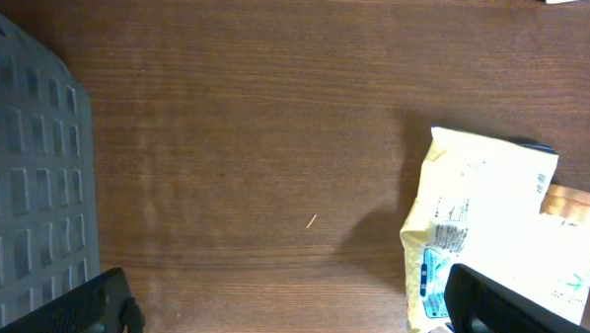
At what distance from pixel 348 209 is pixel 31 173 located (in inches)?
10.22

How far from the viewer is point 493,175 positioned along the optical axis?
28.7 cm

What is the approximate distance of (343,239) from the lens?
31.9 centimetres

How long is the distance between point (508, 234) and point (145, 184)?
346 millimetres

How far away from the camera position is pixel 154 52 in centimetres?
31.6

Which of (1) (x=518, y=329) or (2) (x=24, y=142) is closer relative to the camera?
(1) (x=518, y=329)

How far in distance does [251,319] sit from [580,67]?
0.42 metres

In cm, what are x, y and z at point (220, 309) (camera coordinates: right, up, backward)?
(-7.4, -14.1, -31.2)

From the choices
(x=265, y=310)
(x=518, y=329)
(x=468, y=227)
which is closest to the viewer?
(x=518, y=329)

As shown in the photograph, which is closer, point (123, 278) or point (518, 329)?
point (518, 329)

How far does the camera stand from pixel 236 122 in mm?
318

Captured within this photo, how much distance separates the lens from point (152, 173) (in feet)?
1.03

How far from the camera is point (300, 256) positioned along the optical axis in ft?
1.04

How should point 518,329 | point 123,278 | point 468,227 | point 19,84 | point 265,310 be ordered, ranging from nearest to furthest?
point 518,329, point 123,278, point 19,84, point 468,227, point 265,310

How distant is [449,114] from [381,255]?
15.9 cm

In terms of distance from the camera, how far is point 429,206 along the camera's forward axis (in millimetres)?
298

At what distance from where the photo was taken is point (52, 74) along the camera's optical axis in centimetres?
25.2

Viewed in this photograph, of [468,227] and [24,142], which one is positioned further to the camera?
[468,227]

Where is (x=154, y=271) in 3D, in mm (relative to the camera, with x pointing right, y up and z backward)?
(-138, -103, -311)

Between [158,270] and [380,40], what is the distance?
1.047 feet

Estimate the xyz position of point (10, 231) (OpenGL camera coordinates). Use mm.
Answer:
(-173, -40, -190)

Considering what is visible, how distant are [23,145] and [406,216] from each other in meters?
0.32

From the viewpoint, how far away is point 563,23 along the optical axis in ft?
1.10
